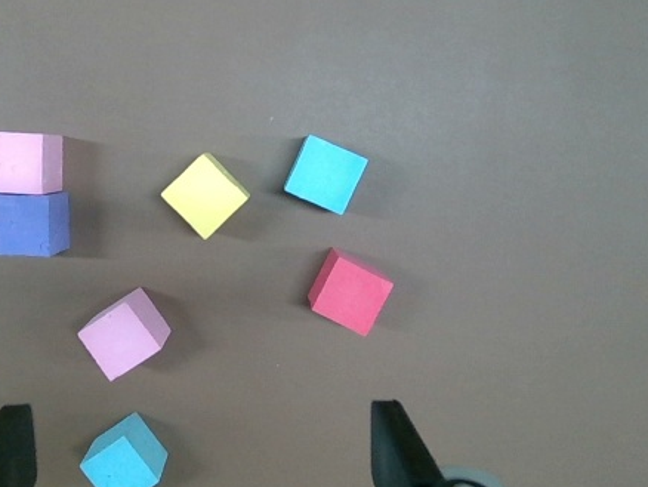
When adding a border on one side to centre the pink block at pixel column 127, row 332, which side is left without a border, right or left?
Right
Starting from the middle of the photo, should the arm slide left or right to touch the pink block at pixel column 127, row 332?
Left
